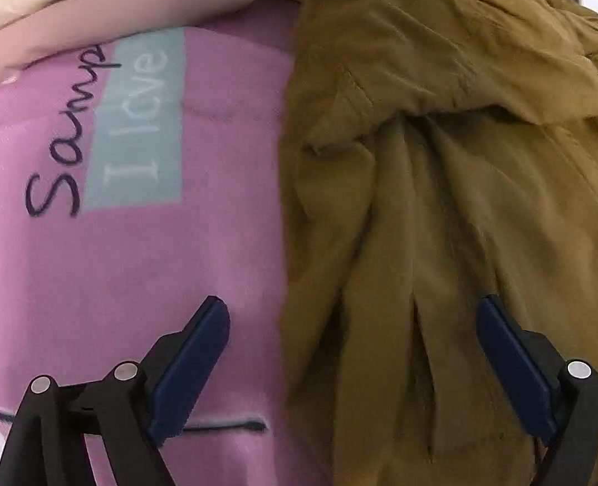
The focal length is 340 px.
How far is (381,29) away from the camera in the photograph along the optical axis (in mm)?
138

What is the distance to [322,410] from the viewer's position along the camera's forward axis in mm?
109

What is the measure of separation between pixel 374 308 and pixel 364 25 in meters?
0.131

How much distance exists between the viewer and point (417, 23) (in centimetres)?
13.7

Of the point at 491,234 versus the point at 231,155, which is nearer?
the point at 491,234

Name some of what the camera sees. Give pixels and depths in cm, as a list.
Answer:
- large olive-brown cotton jacket [463, 161]: 14.4 cm
- pink printed sheet [140, 249]: 13.5 cm
- folded dusty-pink fabric [89, 21]: 15.8 cm

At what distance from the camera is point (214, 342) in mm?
105

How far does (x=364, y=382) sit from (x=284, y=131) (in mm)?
119

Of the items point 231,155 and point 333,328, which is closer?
point 333,328

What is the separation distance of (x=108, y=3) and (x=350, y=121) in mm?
184

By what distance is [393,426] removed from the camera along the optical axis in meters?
0.102

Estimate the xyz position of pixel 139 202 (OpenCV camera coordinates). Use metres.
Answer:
(-0.075, -0.017, 0.146)

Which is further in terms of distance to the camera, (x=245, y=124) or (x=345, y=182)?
(x=245, y=124)

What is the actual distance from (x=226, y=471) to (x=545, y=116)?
0.260 m

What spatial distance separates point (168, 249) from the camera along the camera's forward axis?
0.454 feet

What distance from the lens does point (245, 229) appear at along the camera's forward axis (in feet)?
0.487

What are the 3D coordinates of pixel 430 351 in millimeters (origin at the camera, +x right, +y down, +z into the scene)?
(44, 38, 107)

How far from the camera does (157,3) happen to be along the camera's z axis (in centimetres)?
17.0
